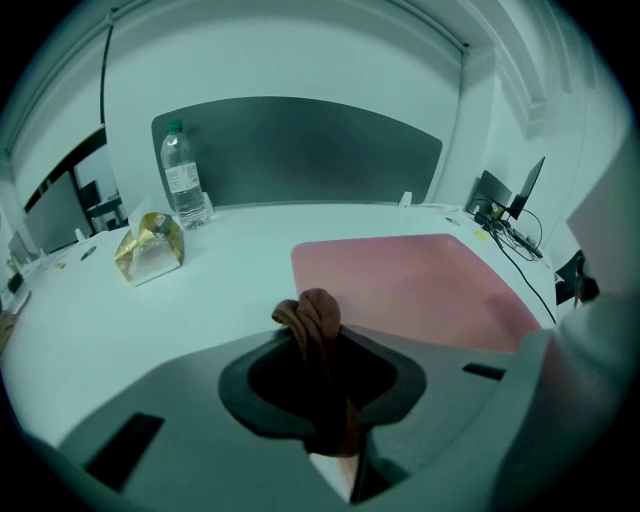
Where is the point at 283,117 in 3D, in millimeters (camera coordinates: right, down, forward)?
(-74, -283, 243)

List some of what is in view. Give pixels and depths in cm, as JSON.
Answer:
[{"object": "bunched brown cloth", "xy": [319, 318], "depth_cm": 9.4}]

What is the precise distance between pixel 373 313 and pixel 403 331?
0.131 feet

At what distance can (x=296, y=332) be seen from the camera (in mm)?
86

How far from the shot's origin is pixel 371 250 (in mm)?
259

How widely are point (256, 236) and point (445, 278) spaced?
34.7 cm

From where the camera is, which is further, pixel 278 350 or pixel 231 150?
pixel 231 150

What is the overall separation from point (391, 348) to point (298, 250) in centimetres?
20.0

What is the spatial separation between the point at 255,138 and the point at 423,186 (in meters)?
0.532

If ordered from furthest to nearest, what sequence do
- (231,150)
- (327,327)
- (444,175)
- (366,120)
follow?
(444,175), (366,120), (231,150), (327,327)

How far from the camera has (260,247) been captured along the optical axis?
0.795 ft

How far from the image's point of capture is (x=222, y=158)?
26.1 cm

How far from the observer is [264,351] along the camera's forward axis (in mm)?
62

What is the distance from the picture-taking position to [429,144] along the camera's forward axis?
0.341 m

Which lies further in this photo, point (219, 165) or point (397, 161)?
point (397, 161)

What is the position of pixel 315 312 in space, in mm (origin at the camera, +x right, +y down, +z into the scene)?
(-3, 38, 95)

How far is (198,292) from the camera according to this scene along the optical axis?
6.37 inches

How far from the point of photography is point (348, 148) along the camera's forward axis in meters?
0.318
